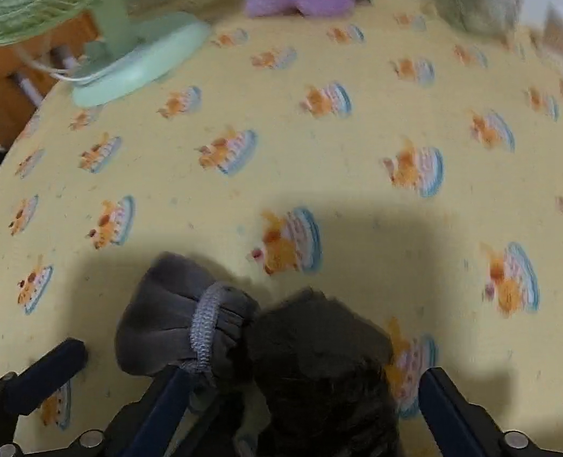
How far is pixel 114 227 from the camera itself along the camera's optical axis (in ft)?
0.63

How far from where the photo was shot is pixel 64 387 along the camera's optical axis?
5.60 inches

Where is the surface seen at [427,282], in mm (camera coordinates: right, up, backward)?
(68, -24, -144)

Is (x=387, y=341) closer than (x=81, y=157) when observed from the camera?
Yes

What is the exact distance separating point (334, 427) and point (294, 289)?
0.07m

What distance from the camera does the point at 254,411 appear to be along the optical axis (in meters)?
0.12

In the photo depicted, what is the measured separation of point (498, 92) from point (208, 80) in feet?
0.79

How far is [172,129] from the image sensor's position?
23.1cm

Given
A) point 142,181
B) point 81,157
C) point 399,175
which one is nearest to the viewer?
point 399,175

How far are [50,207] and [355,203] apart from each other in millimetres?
226

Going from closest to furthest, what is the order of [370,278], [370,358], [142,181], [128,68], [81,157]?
[370,358]
[370,278]
[142,181]
[81,157]
[128,68]

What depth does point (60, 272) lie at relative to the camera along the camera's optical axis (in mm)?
182

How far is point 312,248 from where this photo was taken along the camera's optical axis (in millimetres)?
162

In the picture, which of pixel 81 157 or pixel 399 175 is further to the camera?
pixel 81 157

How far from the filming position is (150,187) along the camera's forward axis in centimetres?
20.3

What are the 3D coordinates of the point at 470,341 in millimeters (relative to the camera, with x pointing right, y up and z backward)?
(86, -48, -126)

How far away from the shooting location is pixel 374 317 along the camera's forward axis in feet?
0.46

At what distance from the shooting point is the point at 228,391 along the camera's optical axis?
0.11 m

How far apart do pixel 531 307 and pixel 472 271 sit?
3.7 cm

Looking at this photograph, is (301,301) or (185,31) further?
(185,31)

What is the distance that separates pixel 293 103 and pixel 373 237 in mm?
118

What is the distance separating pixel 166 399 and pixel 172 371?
0.01m

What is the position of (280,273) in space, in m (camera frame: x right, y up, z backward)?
(0.000, -0.021, -0.158)
